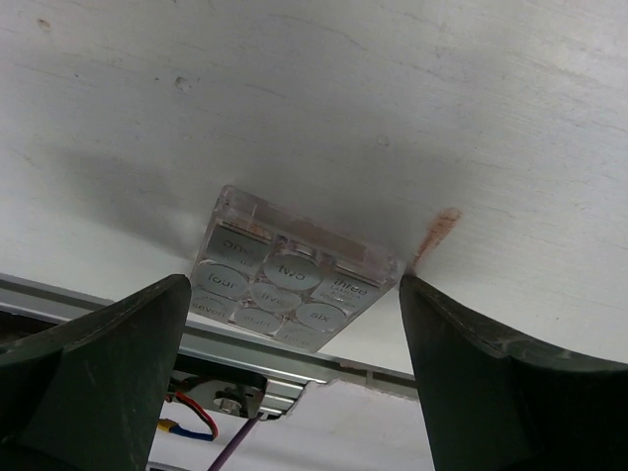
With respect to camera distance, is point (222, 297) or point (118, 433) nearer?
point (118, 433)

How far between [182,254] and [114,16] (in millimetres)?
90

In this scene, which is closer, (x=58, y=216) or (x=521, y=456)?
(x=521, y=456)

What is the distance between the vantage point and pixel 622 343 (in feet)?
0.531

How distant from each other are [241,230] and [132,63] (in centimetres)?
5.5

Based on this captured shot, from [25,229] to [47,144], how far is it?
0.192ft

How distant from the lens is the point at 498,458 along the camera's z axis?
75 millimetres

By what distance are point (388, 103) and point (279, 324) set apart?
3.97 inches

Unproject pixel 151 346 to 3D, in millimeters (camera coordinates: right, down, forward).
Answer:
(-48, 33, 114)

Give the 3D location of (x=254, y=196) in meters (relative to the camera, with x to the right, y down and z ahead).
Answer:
(-0.019, -0.013, 0.127)

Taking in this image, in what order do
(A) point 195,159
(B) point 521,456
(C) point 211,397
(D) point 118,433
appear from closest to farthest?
(B) point 521,456
(D) point 118,433
(A) point 195,159
(C) point 211,397

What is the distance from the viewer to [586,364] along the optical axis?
0.213 feet

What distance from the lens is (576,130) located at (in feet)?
0.314

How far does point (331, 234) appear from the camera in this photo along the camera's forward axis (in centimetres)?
13.3

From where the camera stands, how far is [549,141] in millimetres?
99

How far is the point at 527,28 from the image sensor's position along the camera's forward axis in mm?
81

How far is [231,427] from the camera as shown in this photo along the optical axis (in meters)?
0.350

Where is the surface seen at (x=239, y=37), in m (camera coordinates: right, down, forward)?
(-0.017, -0.046, 0.090)

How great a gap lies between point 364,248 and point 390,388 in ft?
0.450

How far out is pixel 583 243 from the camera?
0.123 metres

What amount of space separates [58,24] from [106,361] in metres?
0.082

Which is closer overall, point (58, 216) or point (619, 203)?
point (619, 203)

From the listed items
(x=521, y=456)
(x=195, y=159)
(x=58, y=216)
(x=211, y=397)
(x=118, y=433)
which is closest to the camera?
(x=521, y=456)
